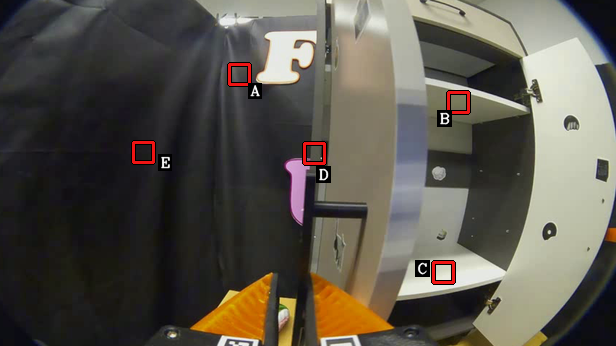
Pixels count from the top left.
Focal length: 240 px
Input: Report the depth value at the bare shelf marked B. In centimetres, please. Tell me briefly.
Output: About 41cm from the camera.
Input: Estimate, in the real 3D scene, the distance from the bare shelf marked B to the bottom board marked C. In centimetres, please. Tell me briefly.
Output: Roughly 44cm.
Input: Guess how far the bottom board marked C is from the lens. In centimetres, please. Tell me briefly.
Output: It's roughly 44cm from the lens.
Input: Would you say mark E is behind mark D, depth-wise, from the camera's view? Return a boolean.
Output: True
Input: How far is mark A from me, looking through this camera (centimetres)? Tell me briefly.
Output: Somewhere near 90cm.
